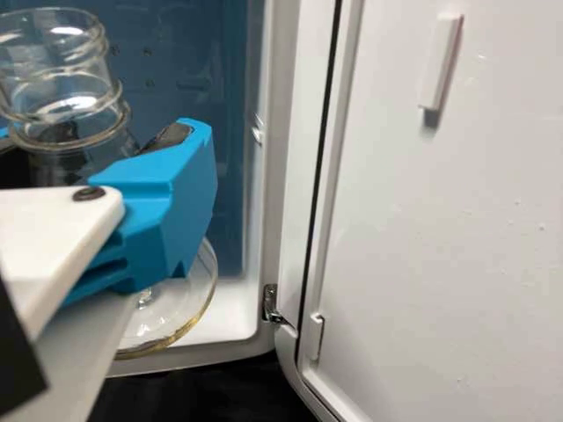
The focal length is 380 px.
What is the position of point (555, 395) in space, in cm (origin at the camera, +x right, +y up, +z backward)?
(10.4, -6.9, -14.5)

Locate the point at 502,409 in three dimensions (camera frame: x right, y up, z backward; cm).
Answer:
(9.5, -8.4, -16.4)

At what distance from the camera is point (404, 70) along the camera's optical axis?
169mm

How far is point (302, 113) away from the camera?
0.224 meters

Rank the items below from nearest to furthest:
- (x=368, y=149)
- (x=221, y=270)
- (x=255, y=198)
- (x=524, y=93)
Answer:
1. (x=524, y=93)
2. (x=368, y=149)
3. (x=255, y=198)
4. (x=221, y=270)

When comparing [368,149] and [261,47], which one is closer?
[368,149]

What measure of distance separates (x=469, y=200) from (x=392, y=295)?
68 mm

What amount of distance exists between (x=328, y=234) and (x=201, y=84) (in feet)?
0.900

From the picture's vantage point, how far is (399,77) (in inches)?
6.74

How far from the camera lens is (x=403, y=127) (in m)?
0.175

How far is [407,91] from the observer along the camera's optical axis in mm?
169

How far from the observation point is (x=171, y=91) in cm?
42.0

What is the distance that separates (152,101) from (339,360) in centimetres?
32.7

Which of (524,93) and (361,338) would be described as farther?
(361,338)

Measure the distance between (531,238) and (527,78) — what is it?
57 millimetres

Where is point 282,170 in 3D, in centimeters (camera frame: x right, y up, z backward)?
(0.3, 2.7, -24.9)

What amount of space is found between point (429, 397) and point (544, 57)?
0.523ft

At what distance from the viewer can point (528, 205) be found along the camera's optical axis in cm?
14.0

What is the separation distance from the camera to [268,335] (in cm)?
31.1

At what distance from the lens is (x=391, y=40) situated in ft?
0.560

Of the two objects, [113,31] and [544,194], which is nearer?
[544,194]

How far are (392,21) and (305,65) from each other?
2.24 inches

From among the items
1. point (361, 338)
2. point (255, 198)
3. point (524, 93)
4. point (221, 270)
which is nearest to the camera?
point (524, 93)
